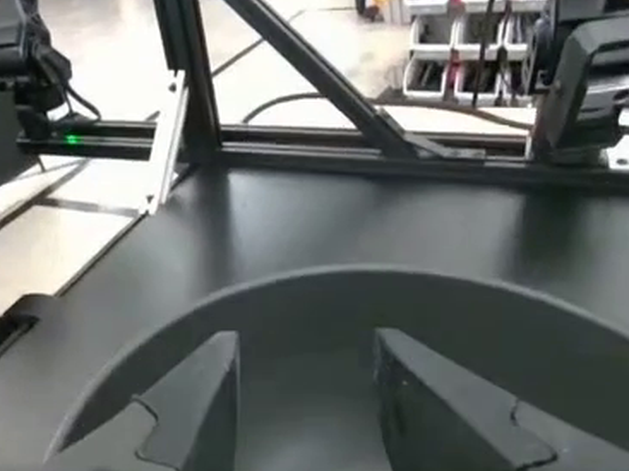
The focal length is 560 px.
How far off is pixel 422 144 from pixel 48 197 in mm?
2352

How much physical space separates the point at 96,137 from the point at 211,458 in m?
0.68

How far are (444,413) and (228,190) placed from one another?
0.49 metres

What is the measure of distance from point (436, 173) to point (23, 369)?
0.39 meters

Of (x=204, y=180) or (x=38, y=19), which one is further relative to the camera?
(x=38, y=19)

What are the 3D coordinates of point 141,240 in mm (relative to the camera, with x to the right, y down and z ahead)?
(-158, 5, 489)

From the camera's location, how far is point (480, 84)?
7.002 ft

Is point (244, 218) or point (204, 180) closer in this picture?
point (244, 218)

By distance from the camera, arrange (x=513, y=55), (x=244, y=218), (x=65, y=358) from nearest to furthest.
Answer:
(x=65, y=358) < (x=244, y=218) < (x=513, y=55)

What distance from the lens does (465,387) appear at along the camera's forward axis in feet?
0.26

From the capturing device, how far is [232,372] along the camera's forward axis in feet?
0.29

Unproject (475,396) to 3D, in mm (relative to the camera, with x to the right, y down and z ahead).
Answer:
(22, 22, 77)

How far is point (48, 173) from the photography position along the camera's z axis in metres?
2.69

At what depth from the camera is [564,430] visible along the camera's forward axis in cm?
6.8

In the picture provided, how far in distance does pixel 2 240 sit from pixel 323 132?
6.726ft

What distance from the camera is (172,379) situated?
3.12 inches

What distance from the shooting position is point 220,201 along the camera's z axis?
1.757 ft

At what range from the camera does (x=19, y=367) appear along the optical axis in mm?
361

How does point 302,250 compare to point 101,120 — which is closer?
point 302,250

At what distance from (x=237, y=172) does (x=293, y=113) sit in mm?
144

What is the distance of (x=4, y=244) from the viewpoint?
7.094 ft

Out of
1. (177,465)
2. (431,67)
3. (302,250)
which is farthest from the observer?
(431,67)

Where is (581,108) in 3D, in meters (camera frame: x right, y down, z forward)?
(0.111, -0.053, 0.248)
